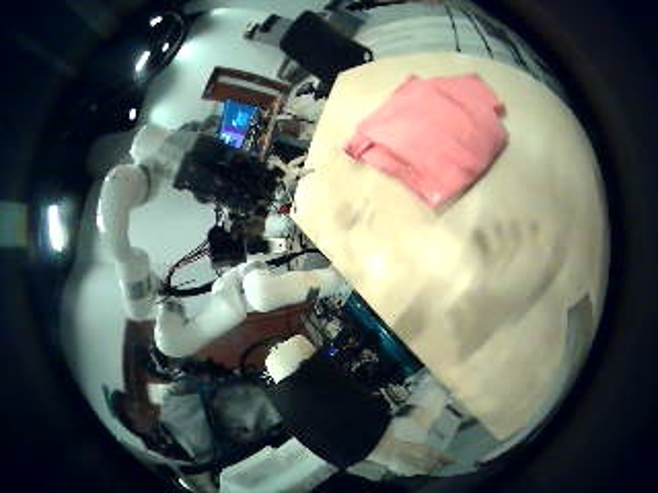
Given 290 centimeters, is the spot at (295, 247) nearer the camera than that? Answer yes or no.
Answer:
Yes
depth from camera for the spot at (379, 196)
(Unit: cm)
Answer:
37.7 centimeters
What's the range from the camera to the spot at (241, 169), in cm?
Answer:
19.5 centimeters
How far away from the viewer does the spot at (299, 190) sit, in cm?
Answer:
72.9 centimeters
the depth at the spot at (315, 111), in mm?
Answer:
1922 millimeters
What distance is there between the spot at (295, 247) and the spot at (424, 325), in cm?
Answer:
211.2 centimeters
